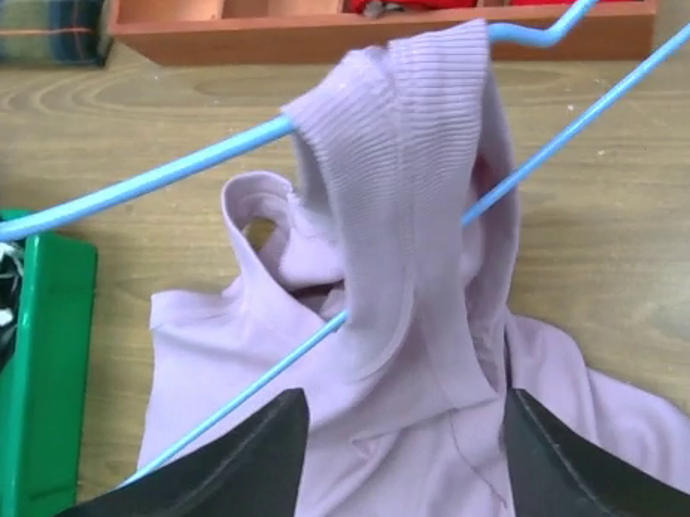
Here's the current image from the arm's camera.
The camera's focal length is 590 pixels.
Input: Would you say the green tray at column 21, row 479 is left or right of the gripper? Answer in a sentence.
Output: That's left.
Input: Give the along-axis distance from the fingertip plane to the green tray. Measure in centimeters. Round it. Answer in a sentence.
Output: That'd be 9 cm.
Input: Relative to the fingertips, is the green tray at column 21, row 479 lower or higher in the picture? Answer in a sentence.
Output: The green tray at column 21, row 479 is lower in the picture.
